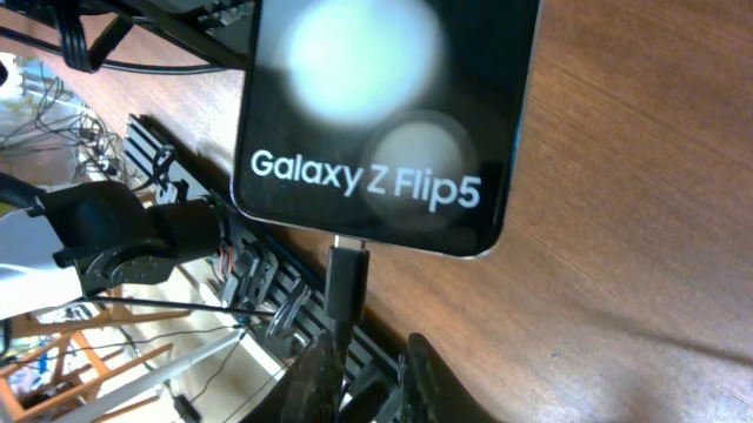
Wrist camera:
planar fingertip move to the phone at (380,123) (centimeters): right by 0.2; up by 5.2
